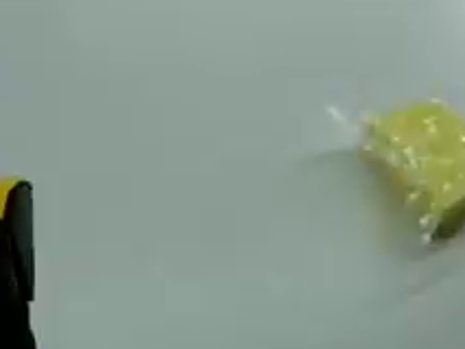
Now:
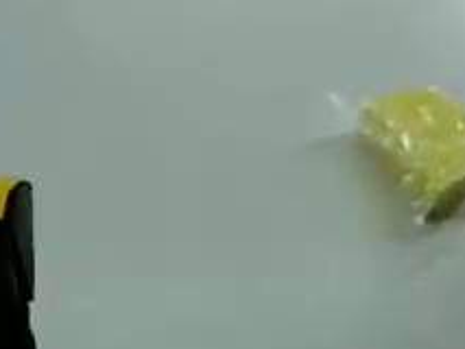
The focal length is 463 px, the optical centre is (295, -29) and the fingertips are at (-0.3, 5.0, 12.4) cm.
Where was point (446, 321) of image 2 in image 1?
[454, 340]
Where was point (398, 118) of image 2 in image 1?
[402, 133]
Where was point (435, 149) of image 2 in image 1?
[439, 164]
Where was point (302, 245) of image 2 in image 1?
[305, 267]
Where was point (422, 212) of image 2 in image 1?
[429, 230]
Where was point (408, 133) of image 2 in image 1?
[412, 147]
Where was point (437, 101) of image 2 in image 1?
[441, 112]
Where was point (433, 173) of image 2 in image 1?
[438, 189]
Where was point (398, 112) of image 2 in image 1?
[401, 126]
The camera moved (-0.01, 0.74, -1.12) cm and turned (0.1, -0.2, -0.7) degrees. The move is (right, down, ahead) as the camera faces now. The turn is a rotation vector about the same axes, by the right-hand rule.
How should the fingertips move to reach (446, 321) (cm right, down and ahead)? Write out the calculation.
In image 1: (454, 340)
Lens distortion: too large to triangulate
Depth ~ 19.8 cm
Right of the camera ~ 8.6 cm
Down from the camera ~ 20.1 cm
Offset = (right, down, depth) - fingertips = (8.6, 20.1, 19.8) - (-0.3, 5.0, 12.4) = (8.9, 15.1, 7.4) cm
Between the fingers? no
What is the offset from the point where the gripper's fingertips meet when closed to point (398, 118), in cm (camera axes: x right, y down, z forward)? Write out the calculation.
In image 1: (402, 133)
Lens distortion: too large to triangulate
Depth ~ 30.8 cm
Right of the camera ~ 7.2 cm
Down from the camera ~ 10.3 cm
Offset = (right, down, depth) - fingertips = (7.2, 10.3, 30.8) - (-0.3, 5.0, 12.4) = (7.5, 5.3, 18.4) cm
Between the fingers? no
